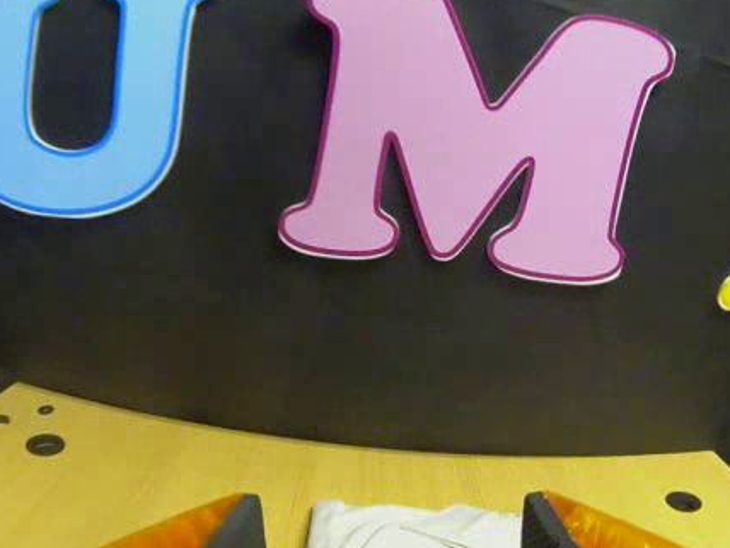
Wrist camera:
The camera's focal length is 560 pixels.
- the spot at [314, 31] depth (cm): 44.2
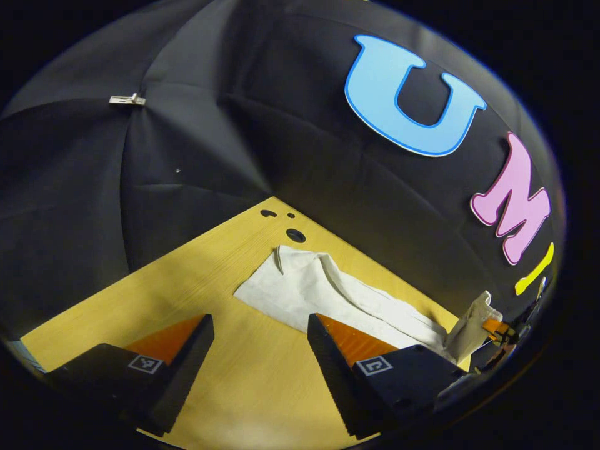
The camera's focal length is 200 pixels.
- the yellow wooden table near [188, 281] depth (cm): 24.8
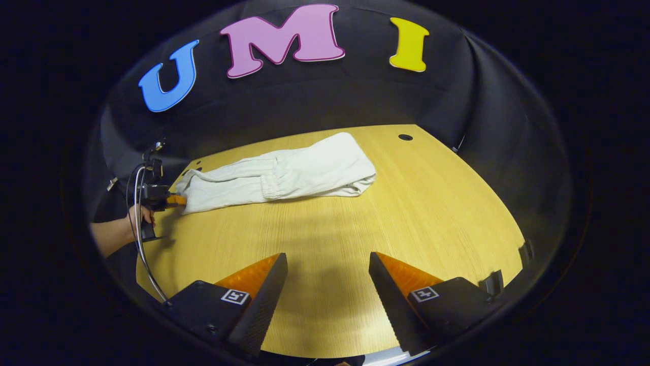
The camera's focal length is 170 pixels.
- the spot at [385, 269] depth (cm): 10.7
